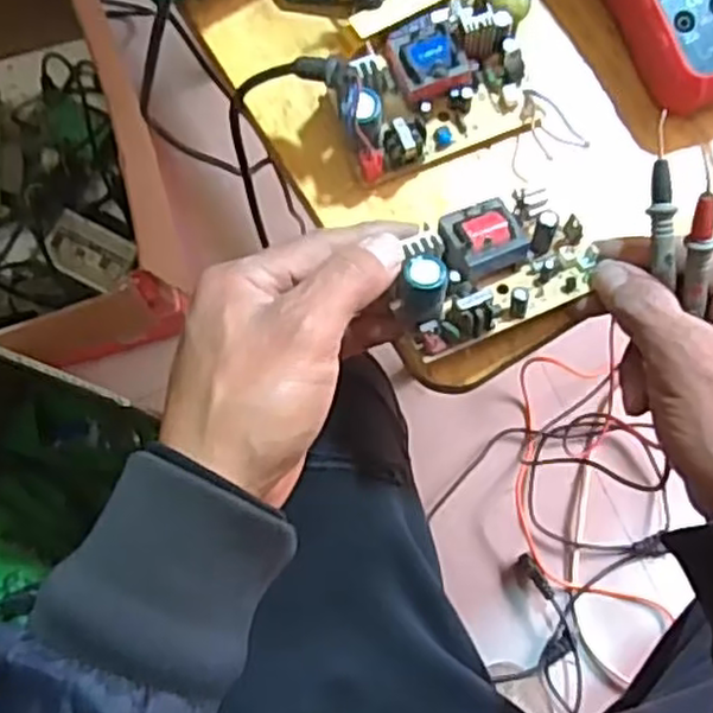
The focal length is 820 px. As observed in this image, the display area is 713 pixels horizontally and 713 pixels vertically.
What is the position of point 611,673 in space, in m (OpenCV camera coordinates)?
(0.276, 0.342, 0.842)

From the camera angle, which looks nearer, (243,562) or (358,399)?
(243,562)

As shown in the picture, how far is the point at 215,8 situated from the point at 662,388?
0.29m

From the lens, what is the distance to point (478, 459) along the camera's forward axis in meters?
0.91

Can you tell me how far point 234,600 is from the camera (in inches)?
12.30

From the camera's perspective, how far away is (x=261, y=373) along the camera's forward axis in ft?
0.99

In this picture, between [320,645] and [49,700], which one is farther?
[320,645]

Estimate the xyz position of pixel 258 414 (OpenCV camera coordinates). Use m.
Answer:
(-0.034, 0.022, 0.298)

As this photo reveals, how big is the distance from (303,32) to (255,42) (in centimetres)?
2.4

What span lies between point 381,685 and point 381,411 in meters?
0.14

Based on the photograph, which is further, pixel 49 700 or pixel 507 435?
pixel 507 435

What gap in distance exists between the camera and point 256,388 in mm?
299

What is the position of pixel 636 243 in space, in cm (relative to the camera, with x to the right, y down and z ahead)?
(12.8, -5.0, 36.4)

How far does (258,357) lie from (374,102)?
0.482 feet

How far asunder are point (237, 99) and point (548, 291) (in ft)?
0.59

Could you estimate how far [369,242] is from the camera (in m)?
0.34

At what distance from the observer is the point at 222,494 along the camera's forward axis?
291mm

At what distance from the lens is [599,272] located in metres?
0.37

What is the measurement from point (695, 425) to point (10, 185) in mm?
807

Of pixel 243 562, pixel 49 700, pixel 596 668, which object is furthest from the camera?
pixel 596 668

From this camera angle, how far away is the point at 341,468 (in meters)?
0.42

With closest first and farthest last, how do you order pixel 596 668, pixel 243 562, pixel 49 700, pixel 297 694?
pixel 49 700, pixel 243 562, pixel 297 694, pixel 596 668

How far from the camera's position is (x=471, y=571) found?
89.1cm
